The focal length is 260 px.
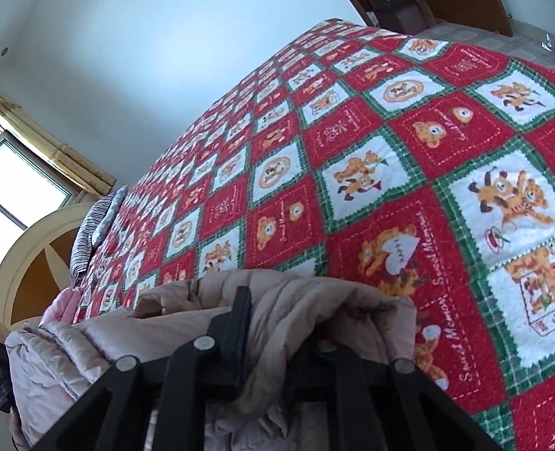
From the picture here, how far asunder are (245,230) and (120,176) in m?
2.533

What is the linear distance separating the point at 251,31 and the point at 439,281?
6.833ft

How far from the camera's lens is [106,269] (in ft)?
2.440

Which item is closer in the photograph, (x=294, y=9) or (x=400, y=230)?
(x=400, y=230)

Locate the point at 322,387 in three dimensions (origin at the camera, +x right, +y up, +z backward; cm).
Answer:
(1.4, -4.7, -6.3)

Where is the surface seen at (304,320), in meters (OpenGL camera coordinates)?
(0.010, -0.034, -0.086)

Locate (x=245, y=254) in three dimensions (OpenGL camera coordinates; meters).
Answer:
(-0.034, -0.031, -0.272)

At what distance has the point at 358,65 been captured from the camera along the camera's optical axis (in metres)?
0.349

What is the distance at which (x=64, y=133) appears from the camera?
67.43 inches

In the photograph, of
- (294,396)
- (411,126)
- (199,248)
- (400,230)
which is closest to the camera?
(294,396)

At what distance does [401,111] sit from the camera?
0.225 m

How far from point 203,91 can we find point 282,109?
1.748m

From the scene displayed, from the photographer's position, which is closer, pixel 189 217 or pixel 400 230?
pixel 400 230

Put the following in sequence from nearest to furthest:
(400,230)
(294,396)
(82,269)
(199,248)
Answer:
(294,396), (400,230), (199,248), (82,269)

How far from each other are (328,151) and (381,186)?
0.096 m

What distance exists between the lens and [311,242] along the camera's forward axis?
21.5cm

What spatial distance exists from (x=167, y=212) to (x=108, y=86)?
6.649 ft

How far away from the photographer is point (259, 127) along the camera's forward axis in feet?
1.534

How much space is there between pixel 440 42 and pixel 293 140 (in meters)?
0.271

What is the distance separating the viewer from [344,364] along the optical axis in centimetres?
6.6

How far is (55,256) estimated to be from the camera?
1213 millimetres

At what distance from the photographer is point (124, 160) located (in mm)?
2137

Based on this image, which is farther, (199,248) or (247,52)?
(247,52)
